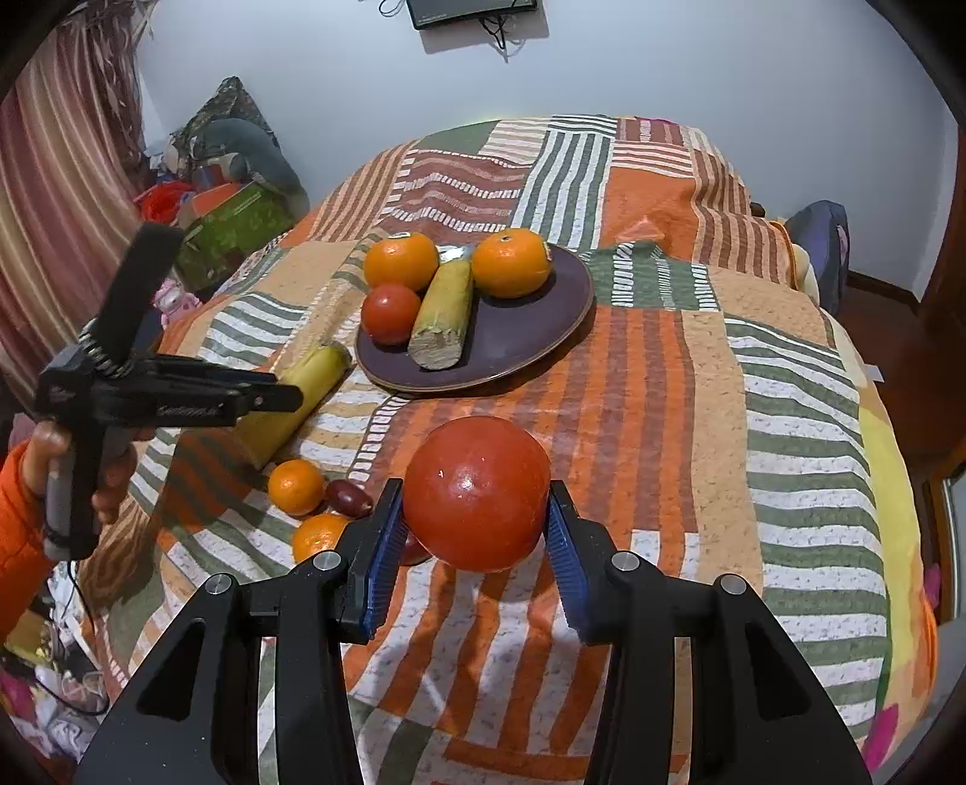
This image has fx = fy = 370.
Query: Before the grasp: does the large tomato at (477, 478) fit within a 4 in grip aperture? Answer yes or no.
Result: Yes.
